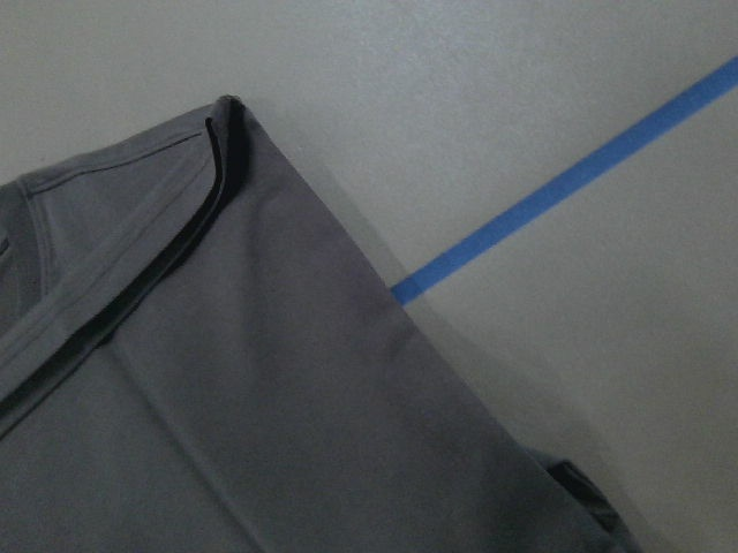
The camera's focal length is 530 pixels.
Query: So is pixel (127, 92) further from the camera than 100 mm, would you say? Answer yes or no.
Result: yes
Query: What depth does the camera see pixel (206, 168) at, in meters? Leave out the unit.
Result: 0.271
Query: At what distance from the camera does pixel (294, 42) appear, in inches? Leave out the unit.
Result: 10.7
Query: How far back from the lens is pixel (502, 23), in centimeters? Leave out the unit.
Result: 24.0
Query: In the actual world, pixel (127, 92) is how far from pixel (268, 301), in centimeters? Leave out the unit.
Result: 15.3
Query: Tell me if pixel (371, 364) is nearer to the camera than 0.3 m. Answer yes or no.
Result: yes
